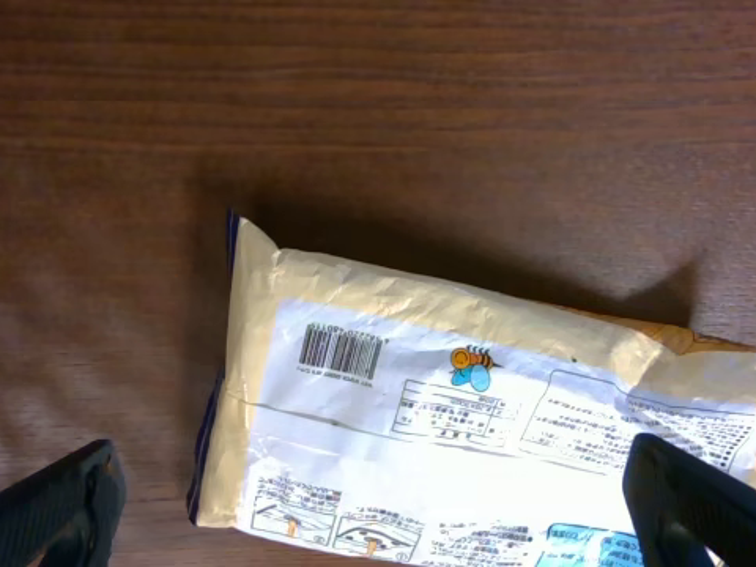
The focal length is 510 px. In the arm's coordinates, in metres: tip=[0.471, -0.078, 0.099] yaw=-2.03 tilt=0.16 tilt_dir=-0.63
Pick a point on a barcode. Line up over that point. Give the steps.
Barcode: pixel (342, 352)
Spot straight below the gripper: (369, 325)
Offset right in the image ~ -0.009 m
Offset up in the image ~ -0.010 m
Image right, in the arm's axes = (cos(yaw), sin(yaw)) = (cos(-2.03), sin(-2.03)) = (-0.443, -0.896)
Image up, in the arm's axes = (-sin(yaw), cos(yaw)) = (0.896, -0.443)
Move = offset right * image right + offset up * image up = -0.009 * (-0.443, -0.896) + (-0.010) * (0.896, -0.443) = (-0.005, 0.012) m
Target = tip + move = (0.471, -0.078) + (-0.005, 0.012) = (0.466, -0.066) m
Distance to move = sqrt((-0.005)**2 + 0.012**2) = 0.013 m
Already lined up (within 0.02 m)? 0.013 < 0.02, so yes
